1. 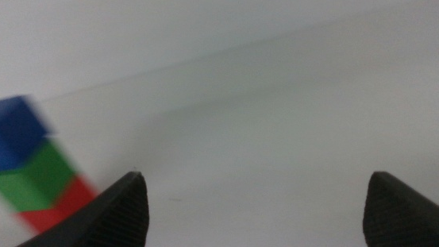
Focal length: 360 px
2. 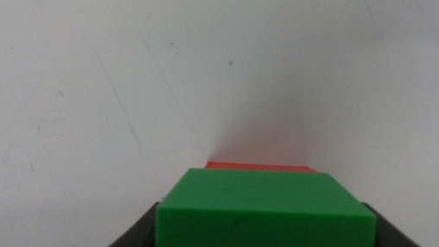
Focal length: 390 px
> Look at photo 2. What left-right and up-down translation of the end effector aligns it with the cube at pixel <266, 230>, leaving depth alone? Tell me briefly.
Approximately 0.1 cm right and 1.6 cm up.
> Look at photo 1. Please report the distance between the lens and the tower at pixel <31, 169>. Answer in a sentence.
It's roughly 32.8 cm from the lens.
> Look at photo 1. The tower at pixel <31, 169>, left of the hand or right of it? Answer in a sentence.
That's left.
